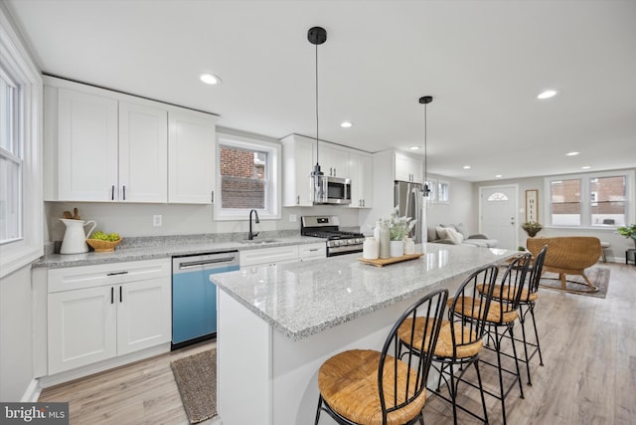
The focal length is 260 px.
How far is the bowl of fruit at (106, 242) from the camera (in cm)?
237.1
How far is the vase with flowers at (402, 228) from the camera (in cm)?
204.3
